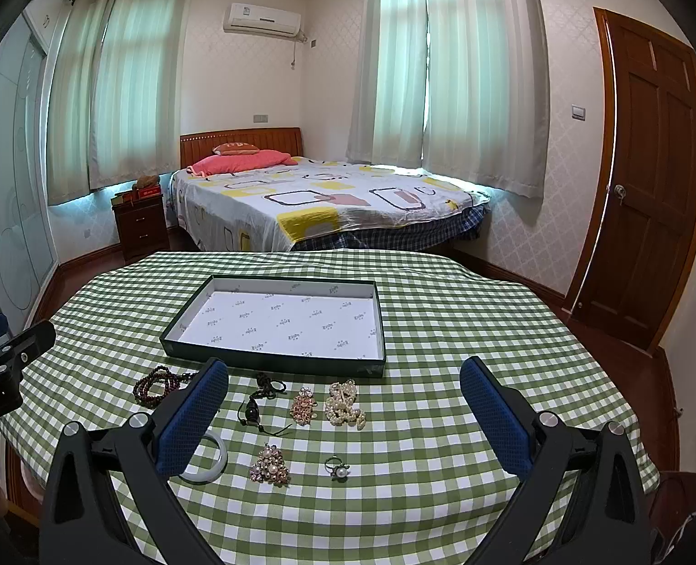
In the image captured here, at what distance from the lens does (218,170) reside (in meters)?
1.978

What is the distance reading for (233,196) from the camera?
104.2 centimetres

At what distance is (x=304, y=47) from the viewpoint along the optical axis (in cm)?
234.7

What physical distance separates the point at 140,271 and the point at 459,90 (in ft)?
6.450

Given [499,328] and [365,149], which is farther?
[365,149]

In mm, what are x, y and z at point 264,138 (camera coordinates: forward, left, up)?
(2588, 879, 1521)

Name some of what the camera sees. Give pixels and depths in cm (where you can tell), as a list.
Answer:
- bed (327, 202): 95.6 cm
- dark corded pendant (253, 410): 28.8 cm
- triangular beaded brooch (270, 466): 22.3 cm
- pale bangle (210, 462)
- dark-walled tray (272, 353)
- brown bead bracelet (156, 387)

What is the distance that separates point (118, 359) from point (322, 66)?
121.97 inches

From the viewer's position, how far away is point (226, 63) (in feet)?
6.503

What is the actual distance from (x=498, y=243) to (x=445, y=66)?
1.294m

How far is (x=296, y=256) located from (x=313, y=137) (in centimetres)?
250.7

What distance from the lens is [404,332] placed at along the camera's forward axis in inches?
17.77

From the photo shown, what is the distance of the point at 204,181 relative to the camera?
1.621 meters

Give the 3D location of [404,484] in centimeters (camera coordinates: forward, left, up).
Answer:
(22.4, -5.7, -20.2)

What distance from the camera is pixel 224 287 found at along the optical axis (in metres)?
0.533

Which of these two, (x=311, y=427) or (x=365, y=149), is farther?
(x=365, y=149)

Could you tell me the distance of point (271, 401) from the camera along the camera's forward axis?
0.316m

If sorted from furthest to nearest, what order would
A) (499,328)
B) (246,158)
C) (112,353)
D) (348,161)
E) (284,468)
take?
1. (348,161)
2. (246,158)
3. (499,328)
4. (112,353)
5. (284,468)
